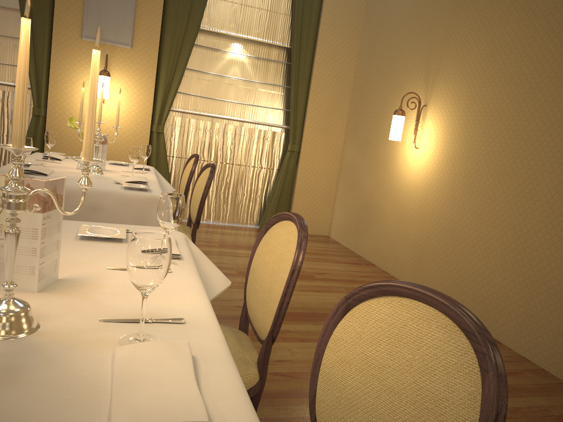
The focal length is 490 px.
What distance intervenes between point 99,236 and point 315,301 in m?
2.33

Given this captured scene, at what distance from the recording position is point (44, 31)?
16.7ft

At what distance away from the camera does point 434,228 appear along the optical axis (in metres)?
4.33

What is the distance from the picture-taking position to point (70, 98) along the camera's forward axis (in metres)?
5.28

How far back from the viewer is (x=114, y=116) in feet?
17.9

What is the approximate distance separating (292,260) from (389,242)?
143 inches

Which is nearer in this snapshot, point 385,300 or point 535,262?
point 385,300

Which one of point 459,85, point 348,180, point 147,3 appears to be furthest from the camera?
point 348,180

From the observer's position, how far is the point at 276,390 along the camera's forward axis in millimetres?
2360

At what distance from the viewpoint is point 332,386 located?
1.07m

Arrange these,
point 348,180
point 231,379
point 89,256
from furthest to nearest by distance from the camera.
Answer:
point 348,180 → point 89,256 → point 231,379

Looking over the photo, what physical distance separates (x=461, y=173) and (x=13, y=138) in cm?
372

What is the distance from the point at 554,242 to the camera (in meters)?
3.12

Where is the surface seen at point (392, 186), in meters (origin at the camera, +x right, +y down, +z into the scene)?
(1.15, -0.25, 5.05)

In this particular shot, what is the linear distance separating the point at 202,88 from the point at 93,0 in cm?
148

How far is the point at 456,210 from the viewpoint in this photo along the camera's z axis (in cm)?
406

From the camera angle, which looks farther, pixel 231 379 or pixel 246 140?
pixel 246 140

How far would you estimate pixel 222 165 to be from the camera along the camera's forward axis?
6078 mm

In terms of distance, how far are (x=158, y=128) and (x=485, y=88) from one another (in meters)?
3.51

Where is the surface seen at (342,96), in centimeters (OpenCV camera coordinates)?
(77, -145, 618)

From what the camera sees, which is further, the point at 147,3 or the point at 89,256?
the point at 147,3

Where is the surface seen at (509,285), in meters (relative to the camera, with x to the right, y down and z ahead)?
(1.61, 0.53, 3.44)

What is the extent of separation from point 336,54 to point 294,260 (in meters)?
5.05
